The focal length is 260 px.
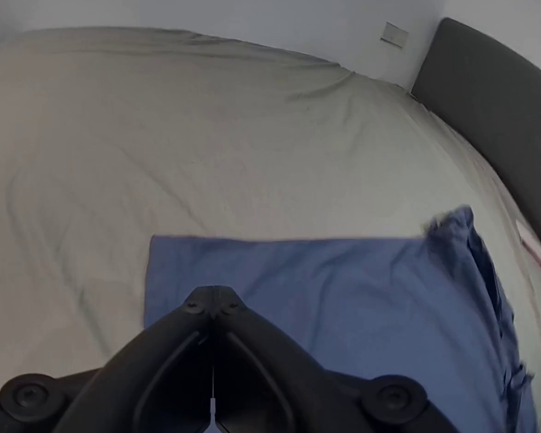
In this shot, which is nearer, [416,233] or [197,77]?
[416,233]

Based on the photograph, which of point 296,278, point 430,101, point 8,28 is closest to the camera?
point 296,278

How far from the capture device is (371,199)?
0.44 meters

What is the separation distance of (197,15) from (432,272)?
1.08 m

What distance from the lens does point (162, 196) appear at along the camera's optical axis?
30.1cm

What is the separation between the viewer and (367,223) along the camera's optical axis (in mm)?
398

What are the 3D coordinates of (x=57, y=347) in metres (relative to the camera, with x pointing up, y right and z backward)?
(-0.124, -0.171, -0.157)

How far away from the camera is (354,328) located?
0.895 ft

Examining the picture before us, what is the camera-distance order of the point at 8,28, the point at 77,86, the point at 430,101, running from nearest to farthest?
the point at 77,86
the point at 8,28
the point at 430,101

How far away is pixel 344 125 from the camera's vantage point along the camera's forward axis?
1.995 feet

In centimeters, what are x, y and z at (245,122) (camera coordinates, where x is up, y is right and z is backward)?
(17.7, -4.3, -47.1)

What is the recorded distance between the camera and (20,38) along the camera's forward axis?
0.47m

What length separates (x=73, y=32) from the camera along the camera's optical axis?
583mm

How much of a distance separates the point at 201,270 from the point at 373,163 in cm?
43.2

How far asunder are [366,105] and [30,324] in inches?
37.26

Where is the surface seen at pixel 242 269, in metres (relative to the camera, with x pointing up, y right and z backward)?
(-0.056, -0.029, -0.275)

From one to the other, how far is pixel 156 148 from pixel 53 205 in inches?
6.73

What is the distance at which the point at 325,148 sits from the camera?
1.642 feet

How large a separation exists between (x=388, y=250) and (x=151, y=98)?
1.601ft

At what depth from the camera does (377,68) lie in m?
1.16

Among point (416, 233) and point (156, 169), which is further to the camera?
point (416, 233)

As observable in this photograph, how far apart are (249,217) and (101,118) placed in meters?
0.30

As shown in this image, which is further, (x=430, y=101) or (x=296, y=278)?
(x=430, y=101)
